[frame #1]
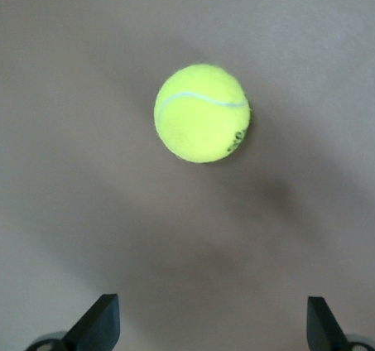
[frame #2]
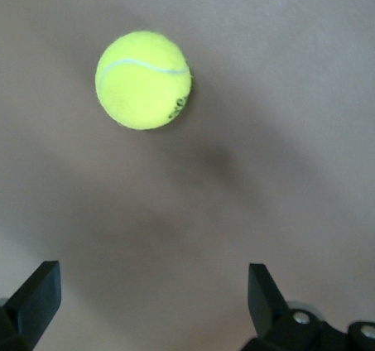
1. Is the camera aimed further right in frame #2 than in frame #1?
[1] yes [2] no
1
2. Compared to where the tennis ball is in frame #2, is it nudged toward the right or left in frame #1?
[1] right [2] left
1
